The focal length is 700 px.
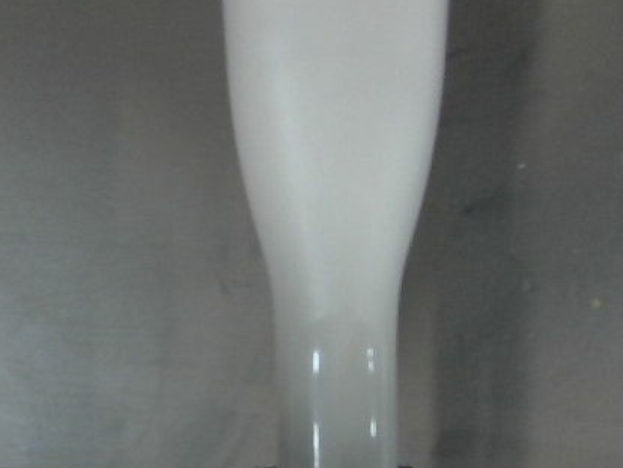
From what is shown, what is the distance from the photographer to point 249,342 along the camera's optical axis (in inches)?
8.24

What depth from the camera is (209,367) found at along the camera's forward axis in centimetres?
21.0

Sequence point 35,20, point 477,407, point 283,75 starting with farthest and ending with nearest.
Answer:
point 477,407 → point 35,20 → point 283,75

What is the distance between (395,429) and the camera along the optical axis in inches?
5.11

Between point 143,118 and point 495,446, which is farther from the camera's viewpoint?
point 495,446

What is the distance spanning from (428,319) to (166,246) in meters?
0.081

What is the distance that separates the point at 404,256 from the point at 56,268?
0.119 metres

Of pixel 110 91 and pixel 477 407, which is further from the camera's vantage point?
pixel 477 407

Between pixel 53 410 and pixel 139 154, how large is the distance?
8.4 centimetres

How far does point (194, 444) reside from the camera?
0.214m

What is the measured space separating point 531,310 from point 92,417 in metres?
0.138

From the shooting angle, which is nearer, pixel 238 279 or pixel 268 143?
pixel 268 143

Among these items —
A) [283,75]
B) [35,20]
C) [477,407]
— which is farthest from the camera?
[477,407]

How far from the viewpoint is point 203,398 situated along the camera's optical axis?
21.2 cm

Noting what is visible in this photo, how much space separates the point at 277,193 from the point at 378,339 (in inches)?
1.24

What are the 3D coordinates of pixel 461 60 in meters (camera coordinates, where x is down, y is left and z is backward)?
(-0.048, -0.042, -0.197)

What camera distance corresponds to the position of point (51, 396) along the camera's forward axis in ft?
0.688

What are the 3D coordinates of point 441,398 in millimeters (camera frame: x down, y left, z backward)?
(51, -40, -215)

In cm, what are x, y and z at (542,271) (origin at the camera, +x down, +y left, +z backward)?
(1.1, -6.9, -20.9)

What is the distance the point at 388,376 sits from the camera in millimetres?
127

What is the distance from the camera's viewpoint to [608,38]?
7.80 inches

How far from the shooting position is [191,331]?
0.208 meters
